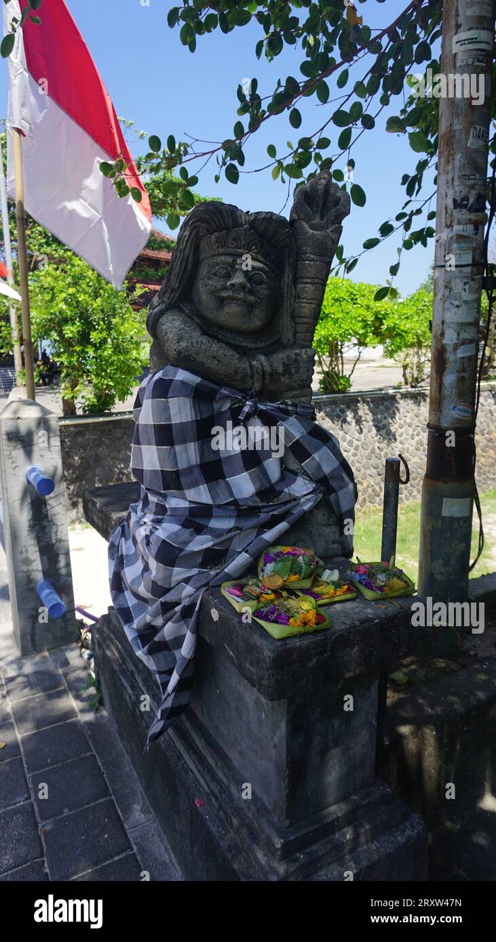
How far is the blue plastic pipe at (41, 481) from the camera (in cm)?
304.9
